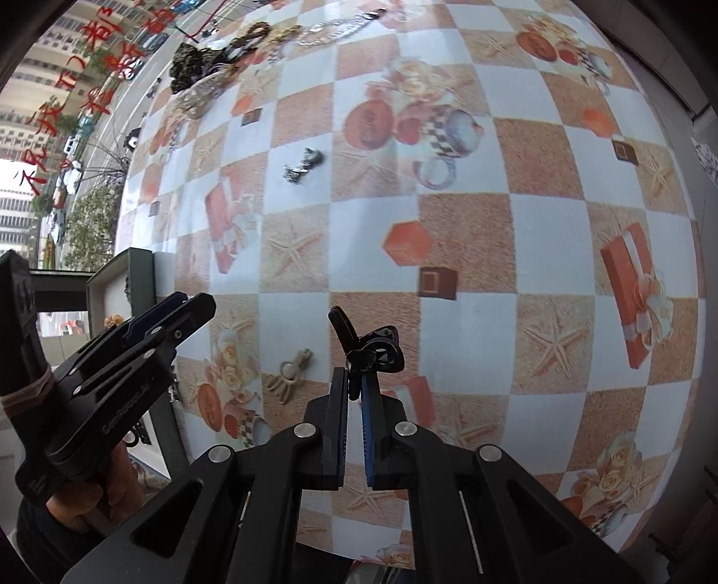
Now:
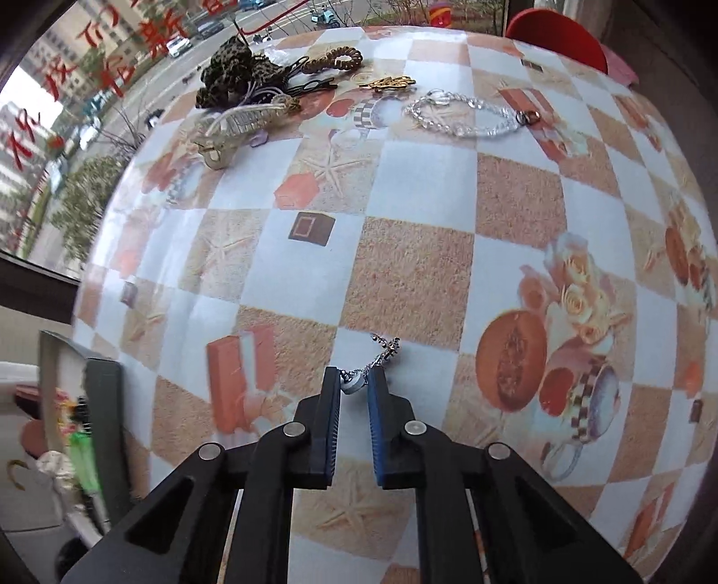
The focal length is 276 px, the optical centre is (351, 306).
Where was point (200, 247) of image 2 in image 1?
[195, 156]
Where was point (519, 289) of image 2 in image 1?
[365, 93]
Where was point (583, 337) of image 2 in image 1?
[422, 99]
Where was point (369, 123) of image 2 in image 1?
[276, 59]
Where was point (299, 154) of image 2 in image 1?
[240, 90]
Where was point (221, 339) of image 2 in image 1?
[212, 189]
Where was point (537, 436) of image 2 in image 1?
[404, 159]
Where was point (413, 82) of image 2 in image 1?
[300, 26]
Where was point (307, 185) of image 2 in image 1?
[246, 100]
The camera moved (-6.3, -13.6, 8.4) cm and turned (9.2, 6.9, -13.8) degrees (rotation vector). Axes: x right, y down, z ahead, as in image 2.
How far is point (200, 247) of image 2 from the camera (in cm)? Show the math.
In image 1: (195, 156)
Lens distortion: too large to triangulate
Depth by eye ≈ 17.7 cm
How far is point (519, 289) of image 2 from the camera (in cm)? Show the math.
In image 1: (365, 93)
Lens distortion: too large to triangulate
Depth by eye ≈ 12.9 cm
